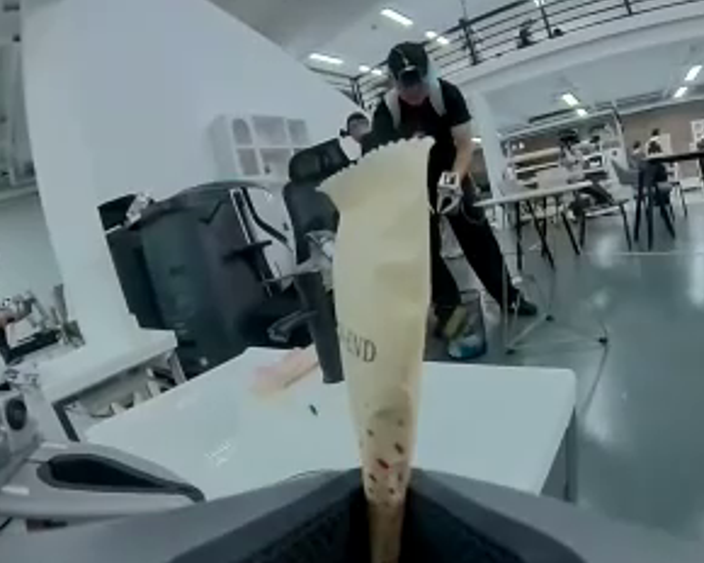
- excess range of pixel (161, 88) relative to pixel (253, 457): 231 centimetres
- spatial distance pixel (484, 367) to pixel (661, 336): 130 centimetres
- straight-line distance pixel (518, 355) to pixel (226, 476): 133 centimetres
